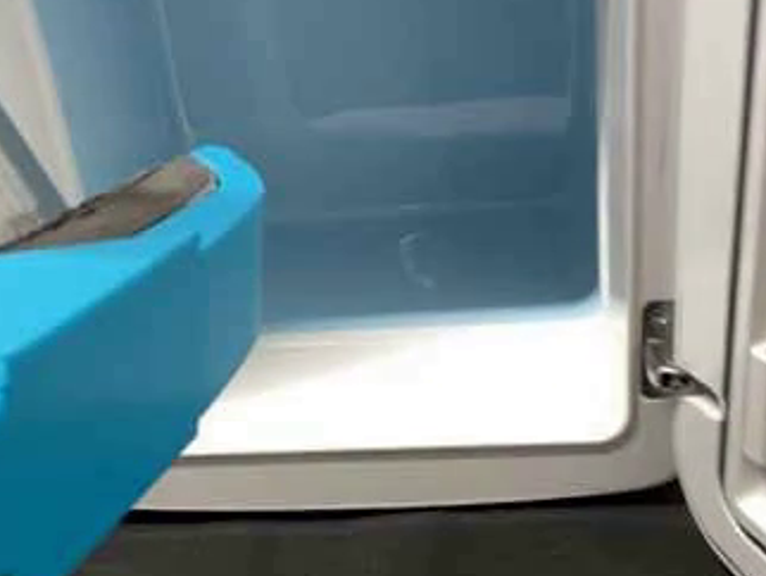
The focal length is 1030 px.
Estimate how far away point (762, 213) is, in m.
0.25
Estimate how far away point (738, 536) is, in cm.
30.1
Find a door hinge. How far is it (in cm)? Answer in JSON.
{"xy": [667, 382], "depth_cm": 31.4}
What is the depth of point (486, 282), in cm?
45.0
